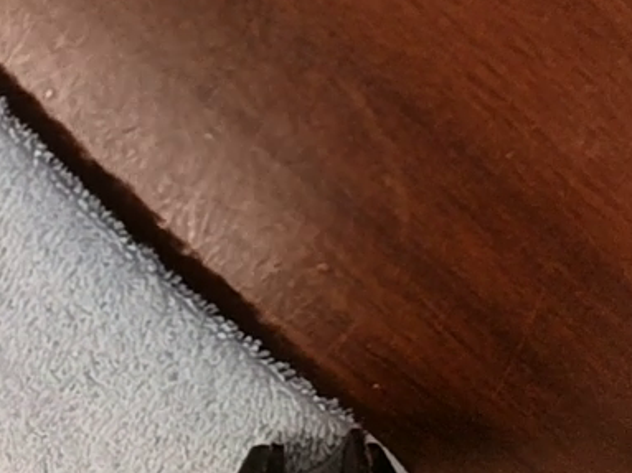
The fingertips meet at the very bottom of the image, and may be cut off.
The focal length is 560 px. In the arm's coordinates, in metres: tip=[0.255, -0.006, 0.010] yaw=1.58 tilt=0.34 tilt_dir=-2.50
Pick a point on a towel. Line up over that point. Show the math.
Towel: pixel (45, 399)
Going straight down, the gripper lands at: (321, 456)
Gap right in the picture ≈ -0.062 m
Gap up in the picture ≈ 0.002 m
Picture right, in the arm's axes = (cos(yaw), sin(yaw)) = (cos(1.58), sin(1.58)) = (-0.009, 1.000)
Picture up, in the arm's axes = (-sin(yaw), cos(yaw)) = (-1.000, -0.009)
Move = gap right × picture right + gap up × picture up = -0.062 × (-0.009, 1.000) + 0.002 × (-1.000, -0.009) = (-0.001, -0.062) m
New position = tip + move = (0.255, -0.006) + (-0.001, -0.062) = (0.254, -0.068) m
Distance to move = √((-0.001)² + (-0.062)²) = 0.062 m
Already lined up (within 0.02 m)? 0.062 ≥ 0.02, so no
